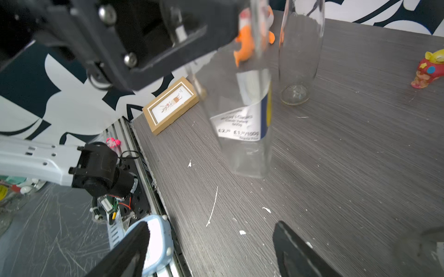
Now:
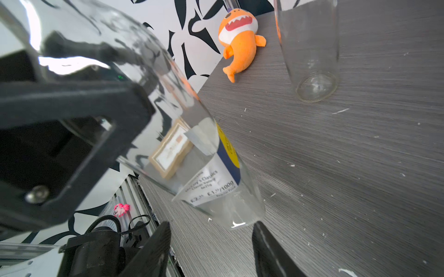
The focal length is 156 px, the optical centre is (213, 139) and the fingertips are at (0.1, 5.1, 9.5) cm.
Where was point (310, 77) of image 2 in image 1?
[294, 85]
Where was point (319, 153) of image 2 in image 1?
[278, 141]
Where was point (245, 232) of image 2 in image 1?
[214, 178]
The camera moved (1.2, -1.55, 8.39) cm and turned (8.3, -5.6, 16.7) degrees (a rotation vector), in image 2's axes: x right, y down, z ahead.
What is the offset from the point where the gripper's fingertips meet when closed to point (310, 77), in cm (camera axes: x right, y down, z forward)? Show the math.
In image 1: (294, 85)
Lens distortion: small, but non-square pixels can throw off triangulation
Depth ~ 25.0 cm
Right of the camera ~ 15.6 cm
Down from the camera ~ -9.3 cm
From the fingertips = (right, down, depth) - fingertips = (15.6, -9.3, 25.0) - (0.1, 5.1, 9.5) = (15.5, -14.4, 15.5) cm
Between the fingers? no
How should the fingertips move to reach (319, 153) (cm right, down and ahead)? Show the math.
In image 1: (278, 141)
Lens distortion: small
Without the rotation = (278, 141) rotated by (-8.3, 5.6, -16.7) degrees = (298, 142)
Shift in x = 298 - 319 = -21 px
Pixels from centre = 298 - 213 = 85 px
Depth = (focal length * move right - pixels from centre * move ahead) / shift = (156 * 1.2 - 85 * 8.39) / (-21) = (187.2 - 713.15) / (-21) = -525.95 / (-21) = 25.0 cm
Right of the camera = (x - centre x) * depth / focal length = (319 - 213) * 25.0 / 156 = 17.0 cm
Down from the camera = (y - centre y) * depth / focal length = (153 - 139) * 25.0 / 156 = 2.2 cm
From the fingertips = (right, down, depth) - fingertips = (17.0, 2.2, 25.0) - (0.1, 5.1, 9.5) = (16.9, -2.9, 15.5) cm
Between the fingers? no
